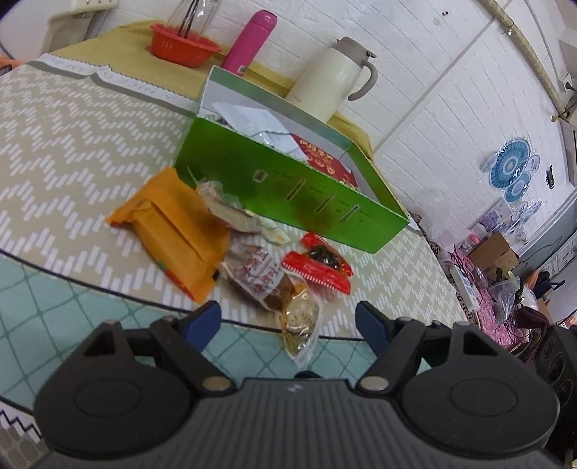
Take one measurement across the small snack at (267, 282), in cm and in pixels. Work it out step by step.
Actual size ≈ 9.3 cm
Opposite edges: (237, 244), (315, 342)
Size in pixels = √((315 − 237)² + (342 − 244)²) = 125 px
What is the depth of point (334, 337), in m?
0.216
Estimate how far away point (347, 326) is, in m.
0.234
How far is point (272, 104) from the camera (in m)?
0.370
